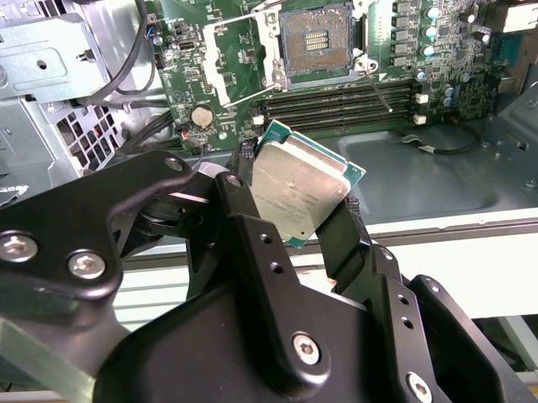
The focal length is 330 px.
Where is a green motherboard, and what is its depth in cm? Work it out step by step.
Location: (380, 65)
Opposite edges: (160, 75), (503, 75)
Size in pixels = 503 - 160 = 343 px
Real size ≈ 30.0 cm
Depth = focal length · real size / size in pixels = 330 · 30.0 / 343 = 28.9 cm
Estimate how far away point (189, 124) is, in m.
0.328
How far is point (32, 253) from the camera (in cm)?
5.9
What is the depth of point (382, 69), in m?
0.294
